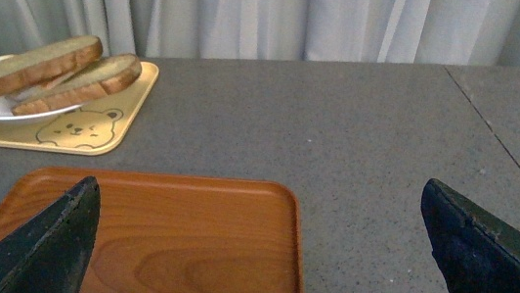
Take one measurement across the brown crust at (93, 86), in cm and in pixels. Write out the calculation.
Physical size ≈ 14.4 cm
Endpoints: (26, 114), (141, 68)
Size in the image = sqrt((141 - 26)^2 + (114 - 68)^2) = 124 px
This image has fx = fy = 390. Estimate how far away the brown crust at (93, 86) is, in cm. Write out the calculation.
Distance from the camera = focal length * physical size / size in the image = 390 * 14.4 / 124 = 45.3 cm
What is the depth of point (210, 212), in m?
0.40
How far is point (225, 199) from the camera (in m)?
0.41
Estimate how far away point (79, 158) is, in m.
0.47
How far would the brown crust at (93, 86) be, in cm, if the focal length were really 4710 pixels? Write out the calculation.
Distance from the camera = focal length * physical size / size in the image = 4710 * 14.4 / 124 = 547.0 cm
